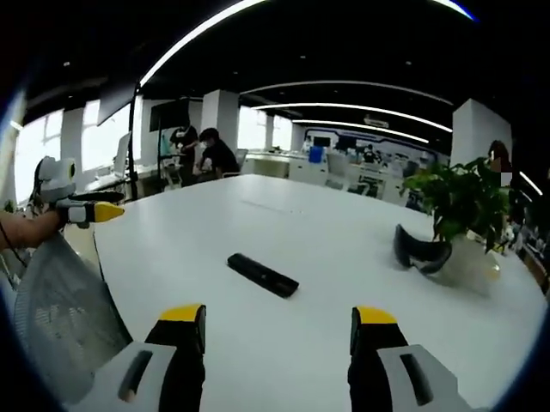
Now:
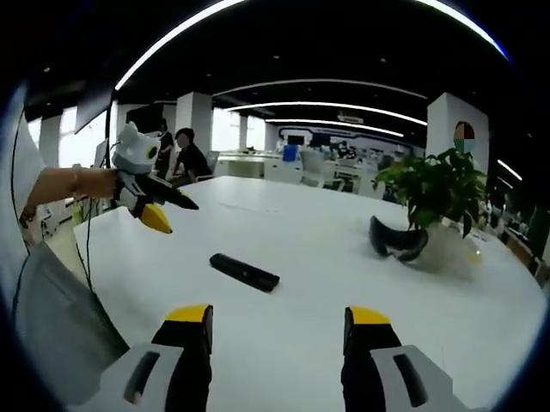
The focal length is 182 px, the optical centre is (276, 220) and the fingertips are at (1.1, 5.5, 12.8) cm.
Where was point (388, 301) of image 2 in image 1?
[407, 314]
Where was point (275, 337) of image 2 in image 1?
[288, 346]
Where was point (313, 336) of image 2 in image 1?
[327, 347]
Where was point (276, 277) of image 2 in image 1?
[295, 283]
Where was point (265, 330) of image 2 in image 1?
[279, 337]
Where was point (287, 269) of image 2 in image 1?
[307, 274]
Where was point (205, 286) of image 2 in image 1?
[221, 287]
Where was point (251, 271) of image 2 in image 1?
[270, 275]
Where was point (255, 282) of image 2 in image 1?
[273, 287]
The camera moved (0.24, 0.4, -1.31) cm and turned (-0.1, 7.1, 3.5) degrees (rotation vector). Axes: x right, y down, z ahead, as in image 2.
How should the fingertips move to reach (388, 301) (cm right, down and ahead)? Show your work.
Same point in image 1: (407, 314)
Lens distortion: too large to triangulate
Estimated depth: about 26.7 cm
Right of the camera: about 20.8 cm
Down from the camera: about 15.1 cm
Offset = (right, down, depth) - fingertips = (20.8, 15.1, 26.7) - (1.1, 5.5, 12.8) = (19.7, 9.6, 13.9) cm
Is that point where the fingertips would close? no
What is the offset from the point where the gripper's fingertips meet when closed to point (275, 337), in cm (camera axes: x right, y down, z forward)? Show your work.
Same point in image 1: (288, 346)
Lens distortion: too large to triangulate
Estimated depth: about 21.3 cm
Right of the camera: about -0.1 cm
Down from the camera: about 16.2 cm
Offset = (right, down, depth) - fingertips = (-0.1, 16.2, 21.3) - (1.1, 5.5, 12.8) = (-1.2, 10.7, 8.5) cm
Is that point where the fingertips would close? no
